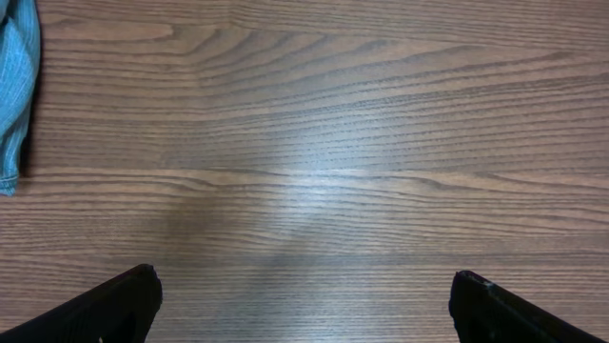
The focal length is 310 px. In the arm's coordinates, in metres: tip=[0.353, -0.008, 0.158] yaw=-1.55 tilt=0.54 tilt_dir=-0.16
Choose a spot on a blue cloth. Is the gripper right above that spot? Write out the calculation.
Blue cloth: at (20, 29)
Going straight down, the gripper lands at: (282, 226)
Error right in the image ≈ -0.199 m
Error up in the image ≈ 0.147 m
Image right, in the arm's axes = (cos(yaw), sin(yaw)) = (cos(-1.55), sin(-1.55)) = (0.021, -1.000)
Image up, in the arm's axes = (-sin(yaw), cos(yaw)) = (1.000, 0.021)
Move = error right * image right + error up * image up = -0.199 * (0.021, -1.000) + 0.147 * (1.000, 0.021) = (0.143, 0.202) m
New position = tip + move = (0.353, -0.008) + (0.143, 0.202) = (0.496, 0.194) m
Distance to move = sqrt(0.143^2 + 0.202^2) = 0.247 m
Lined up (within 0.02 m)? 0.247 >= 0.02, so no
